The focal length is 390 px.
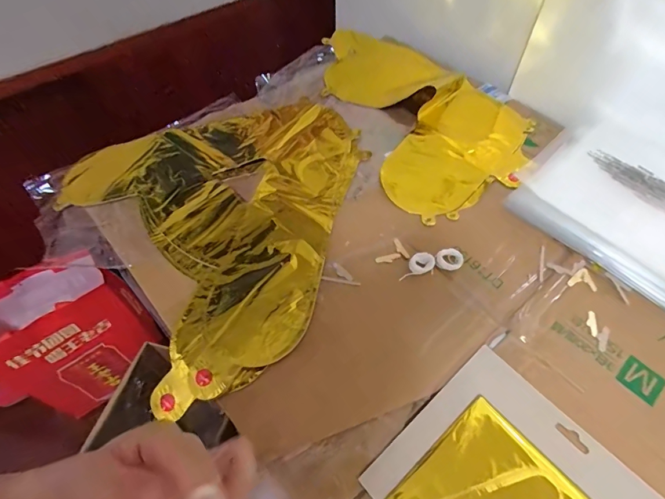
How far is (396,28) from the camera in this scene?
3.544 feet

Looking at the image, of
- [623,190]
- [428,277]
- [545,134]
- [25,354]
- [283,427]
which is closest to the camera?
[283,427]

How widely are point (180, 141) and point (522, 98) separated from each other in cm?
50.0

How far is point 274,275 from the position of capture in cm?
41.5

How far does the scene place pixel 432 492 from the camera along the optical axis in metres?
0.30

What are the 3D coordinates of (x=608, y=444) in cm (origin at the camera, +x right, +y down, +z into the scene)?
(22.9, 16.2, 32.6)

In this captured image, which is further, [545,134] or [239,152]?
[545,134]

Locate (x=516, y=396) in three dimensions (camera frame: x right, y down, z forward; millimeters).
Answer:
(160, 128, 342)

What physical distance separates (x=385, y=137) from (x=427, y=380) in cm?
33.3

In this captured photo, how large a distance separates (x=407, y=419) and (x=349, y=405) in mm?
51

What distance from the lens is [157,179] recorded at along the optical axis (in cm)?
49.8

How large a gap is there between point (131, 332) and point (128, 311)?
73mm

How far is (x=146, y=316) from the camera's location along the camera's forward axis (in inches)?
38.27

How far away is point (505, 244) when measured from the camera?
44.1cm

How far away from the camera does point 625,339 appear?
37.4cm

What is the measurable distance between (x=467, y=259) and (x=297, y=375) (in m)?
0.22

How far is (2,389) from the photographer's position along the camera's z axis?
1.11 metres

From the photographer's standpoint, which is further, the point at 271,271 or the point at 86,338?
the point at 86,338

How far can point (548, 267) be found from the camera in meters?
0.42

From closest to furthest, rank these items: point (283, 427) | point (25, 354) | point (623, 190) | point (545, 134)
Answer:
point (283, 427), point (623, 190), point (545, 134), point (25, 354)

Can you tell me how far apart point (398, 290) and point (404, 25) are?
96.0cm

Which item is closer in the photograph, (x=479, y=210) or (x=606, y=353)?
(x=606, y=353)

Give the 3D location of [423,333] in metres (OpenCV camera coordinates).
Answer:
(0.087, 0.081, 0.377)
